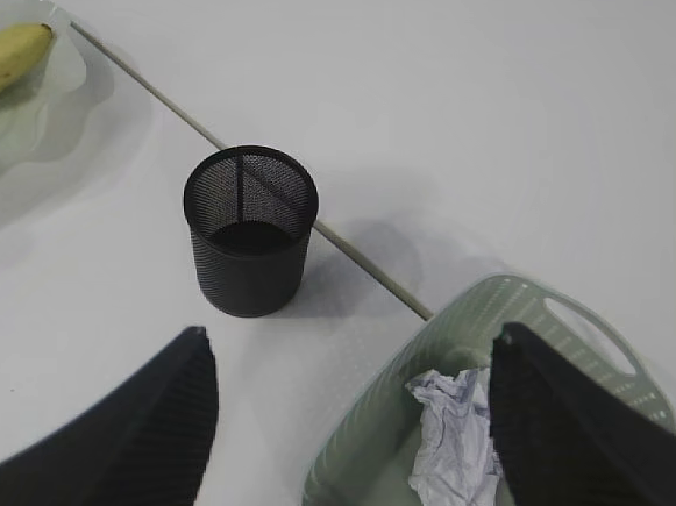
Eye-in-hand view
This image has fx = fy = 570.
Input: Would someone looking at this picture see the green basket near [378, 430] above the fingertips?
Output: no
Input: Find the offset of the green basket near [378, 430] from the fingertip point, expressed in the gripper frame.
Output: right by 0.020 meters / down by 0.203 meters / forward by 0.180 meters
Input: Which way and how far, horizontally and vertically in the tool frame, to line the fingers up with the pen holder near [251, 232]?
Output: left by 0.072 meters / down by 0.118 meters
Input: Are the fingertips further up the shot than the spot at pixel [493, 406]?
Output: yes
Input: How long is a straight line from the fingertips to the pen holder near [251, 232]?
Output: 0.332 meters
